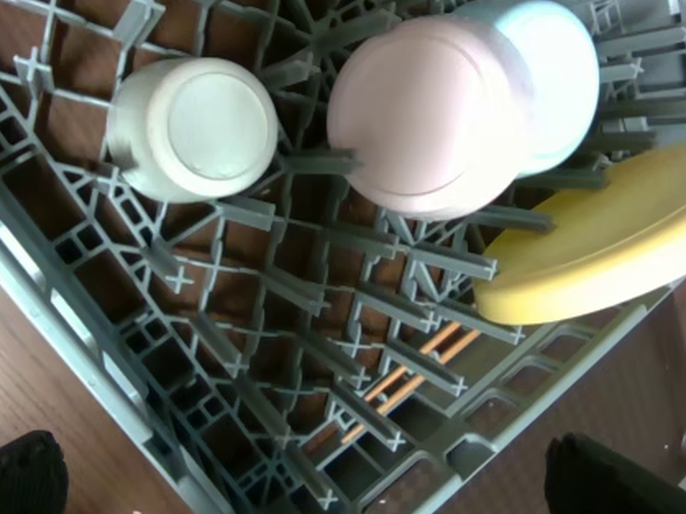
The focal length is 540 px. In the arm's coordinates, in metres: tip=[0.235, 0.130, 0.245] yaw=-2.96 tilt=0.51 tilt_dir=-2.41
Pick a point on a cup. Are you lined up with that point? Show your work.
Cup: pixel (192, 130)
Spot straight below the gripper: (118, 258)
Offset right in the image: about 0.021 m
Offset up in the image: about 0.067 m
Image right, in the arm's axes = (cos(yaw), sin(yaw)) = (cos(-2.96), sin(-2.96)) = (-0.984, -0.181)
Image up, in the arm's axes = (-sin(yaw), cos(yaw)) = (0.181, -0.984)
Move = offset right * image right + offset up * image up = 0.021 * (-0.984, -0.181) + 0.067 * (0.181, -0.984) = (-0.009, -0.070) m
Goal = tip + move = (0.235, 0.130) + (-0.009, -0.070) = (0.226, 0.060) m
Length of the move = sqrt((-0.009)^2 + (-0.070)^2) = 0.071 m
Lined up (within 0.02 m)? 0.071 >= 0.02, so no
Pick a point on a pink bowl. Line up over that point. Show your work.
Pink bowl: pixel (430, 114)
Spot straight below the gripper: (118, 258)
Offset right in the image: about 0.149 m
Offset up in the image: about 0.080 m
Image right, in the arm's axes = (cos(yaw), sin(yaw)) = (cos(-2.96), sin(-2.96)) = (-0.984, -0.181)
Image up, in the arm's axes = (-sin(yaw), cos(yaw)) = (0.181, -0.984)
Move = offset right * image right + offset up * image up = 0.149 * (-0.984, -0.181) + 0.080 * (0.181, -0.984) = (-0.132, -0.106) m
Goal = tip + move = (0.235, 0.130) + (-0.132, -0.106) = (0.103, 0.024) m
Length of the move = sqrt((-0.132)^2 + (-0.106)^2) = 0.169 m
Lined up already (within 0.02 m)? 0.169 >= 0.02, so no
